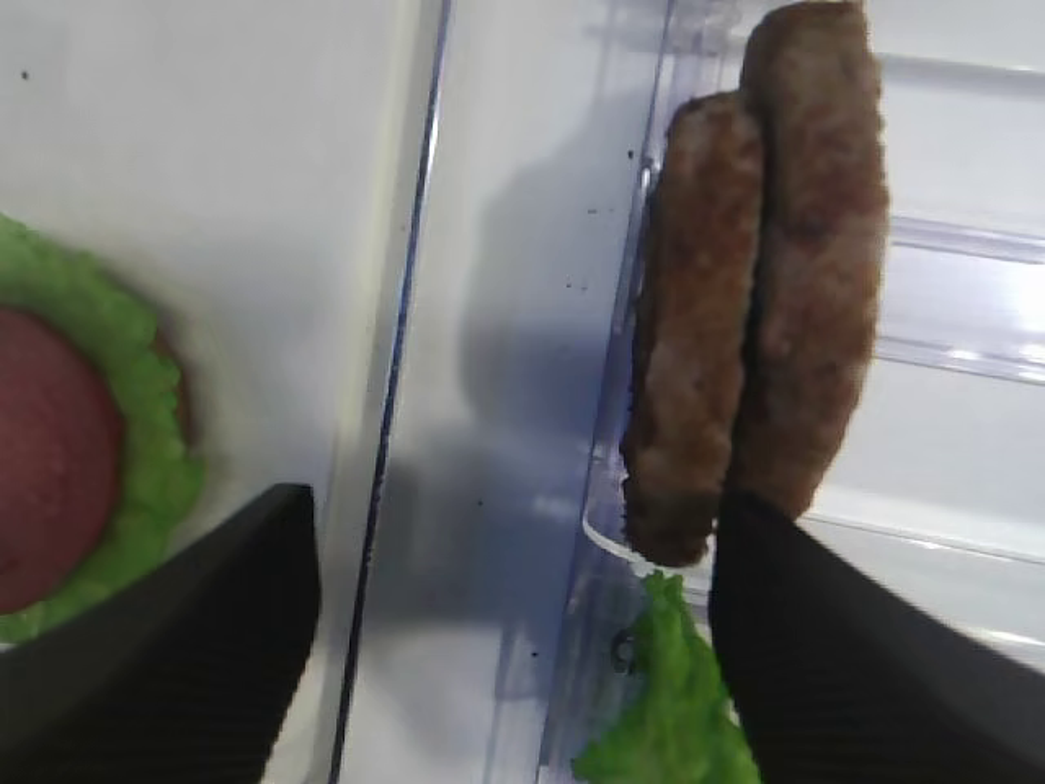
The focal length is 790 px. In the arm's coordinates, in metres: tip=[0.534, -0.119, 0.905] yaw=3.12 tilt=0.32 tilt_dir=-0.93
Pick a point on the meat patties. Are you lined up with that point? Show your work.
Meat patties: pixel (706, 278)
Going straight down, the gripper lands at: (591, 419)
Gap right in the picture ≈ 0.025 m
Gap up in the picture ≈ 0.039 m
Picture right, in the arm's axes = (cos(yaw), sin(yaw)) = (cos(3.12), sin(3.12)) = (-1.000, 0.022)
Picture up, in the arm's axes = (-sin(yaw), cos(yaw)) = (-0.022, -1.000)
Move = gap right · picture right + gap up · picture up = 0.025 · (-1.000, 0.022) + 0.039 · (-0.022, -1.000) = (-0.026, -0.038) m
Goal = tip + move = (0.534, -0.119) + (-0.026, -0.038) = (0.508, -0.157) m
Length of the move = √((-0.026)² + (-0.038)²) = 0.046 m
Lined up (within 0.02 m)? 0.046 ≥ 0.02, so no
